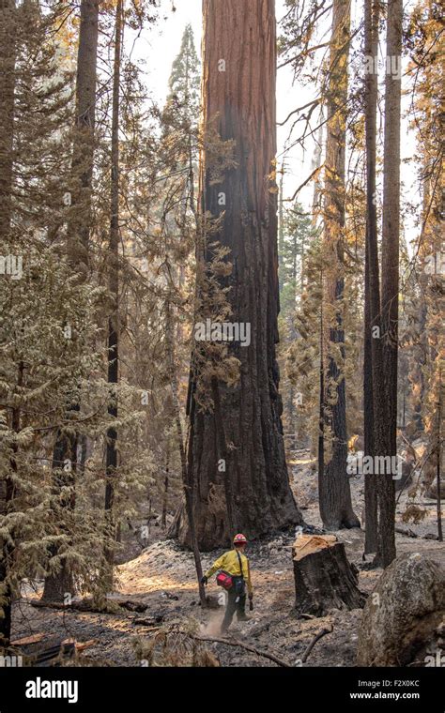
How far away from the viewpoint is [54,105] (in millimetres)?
9617

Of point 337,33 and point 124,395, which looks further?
point 337,33

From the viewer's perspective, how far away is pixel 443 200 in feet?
29.0

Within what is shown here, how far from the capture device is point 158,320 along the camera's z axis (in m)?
8.98

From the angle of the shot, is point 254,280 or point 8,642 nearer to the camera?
point 8,642

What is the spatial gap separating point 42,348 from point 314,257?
984cm

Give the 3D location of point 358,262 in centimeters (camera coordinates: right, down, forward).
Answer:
(244, -170, 1080)

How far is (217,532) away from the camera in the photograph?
9.55m

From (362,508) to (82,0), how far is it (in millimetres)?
16803

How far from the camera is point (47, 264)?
4977 millimetres

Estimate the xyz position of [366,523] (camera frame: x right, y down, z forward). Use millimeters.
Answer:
(2497, 2904, 10391)

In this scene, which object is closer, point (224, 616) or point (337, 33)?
point (224, 616)

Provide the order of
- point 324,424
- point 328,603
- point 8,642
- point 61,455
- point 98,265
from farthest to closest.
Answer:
point 324,424 > point 98,265 > point 61,455 > point 328,603 > point 8,642

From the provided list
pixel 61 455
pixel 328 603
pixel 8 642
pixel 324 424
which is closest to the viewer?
pixel 8 642

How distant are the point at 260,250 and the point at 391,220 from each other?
2556 millimetres

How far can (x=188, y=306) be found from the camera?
9703mm

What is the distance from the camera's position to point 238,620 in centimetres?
725

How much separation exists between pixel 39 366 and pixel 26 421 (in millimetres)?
524

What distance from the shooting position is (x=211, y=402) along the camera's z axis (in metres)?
9.31

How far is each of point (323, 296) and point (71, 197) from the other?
290 inches

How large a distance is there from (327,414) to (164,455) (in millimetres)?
4509

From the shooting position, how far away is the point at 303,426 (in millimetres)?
18594

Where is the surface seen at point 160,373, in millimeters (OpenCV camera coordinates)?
(-878, 244, 8438)
